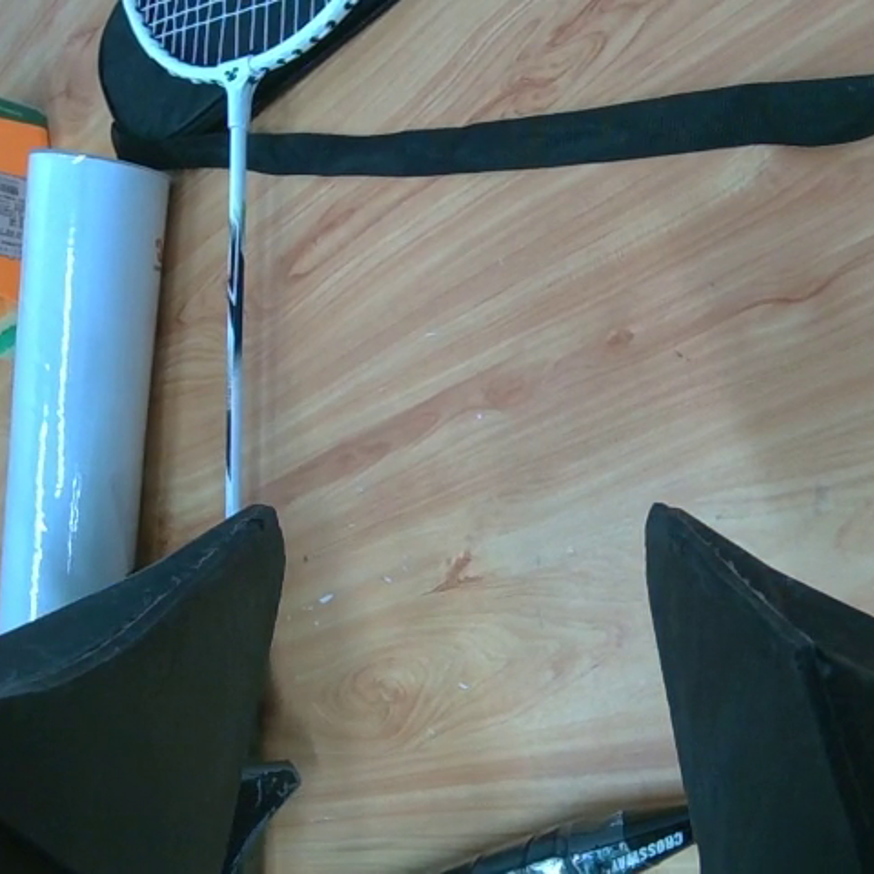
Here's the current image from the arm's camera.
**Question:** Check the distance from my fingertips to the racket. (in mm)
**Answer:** 304 mm

